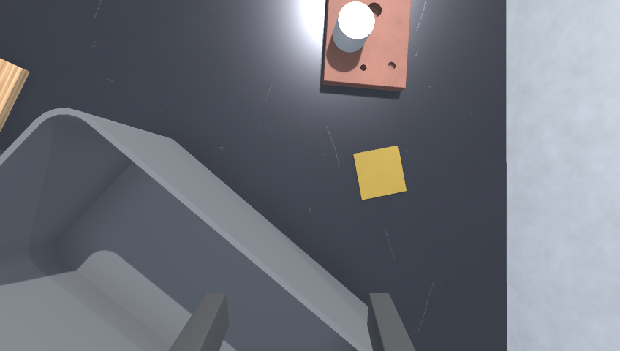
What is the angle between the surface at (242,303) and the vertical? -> 90°
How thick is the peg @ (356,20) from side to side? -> 1.5 inches
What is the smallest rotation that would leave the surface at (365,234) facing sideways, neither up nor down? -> 90°
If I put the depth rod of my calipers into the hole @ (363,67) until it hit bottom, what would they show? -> 0.5 inches
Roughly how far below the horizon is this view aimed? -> 85°
